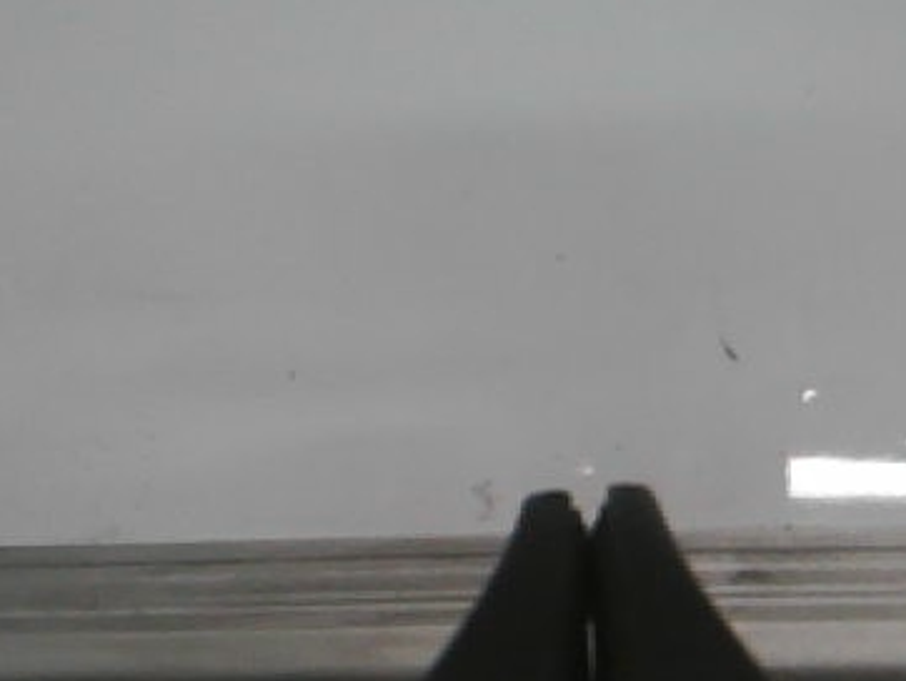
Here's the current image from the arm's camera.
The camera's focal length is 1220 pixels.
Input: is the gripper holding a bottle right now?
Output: No, there's no bottle in the gripper.
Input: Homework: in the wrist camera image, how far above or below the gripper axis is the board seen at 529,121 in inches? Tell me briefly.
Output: 0.9 inches up in the wrist view.
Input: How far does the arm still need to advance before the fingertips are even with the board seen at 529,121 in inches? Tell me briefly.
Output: 3.3 inches from the fingertips.
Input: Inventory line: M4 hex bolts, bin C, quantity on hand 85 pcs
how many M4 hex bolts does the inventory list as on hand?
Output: The inventory lists 85 pcs of M4 hex bolts on hand.
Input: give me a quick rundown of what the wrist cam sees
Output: Mostly a smooth, glossy pale grey surface with a few small dark marks and some bright reflections toward the lower right. Two dark tapered gripper fingers come up from the bottom edge, close together. Behind them, a grooved strip runs across the bottom of the frame.
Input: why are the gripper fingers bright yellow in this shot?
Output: They aren't yellow; the gripper fingers are black.
